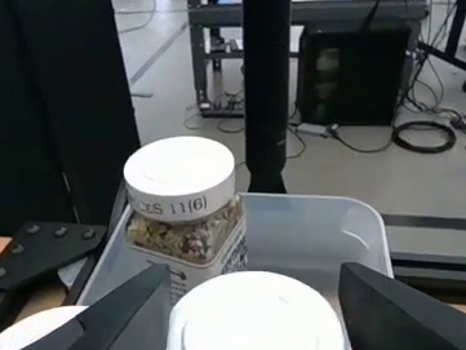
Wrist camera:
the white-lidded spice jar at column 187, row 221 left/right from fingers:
0.019 metres to the left.
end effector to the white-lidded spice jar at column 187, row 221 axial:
0.050 metres.
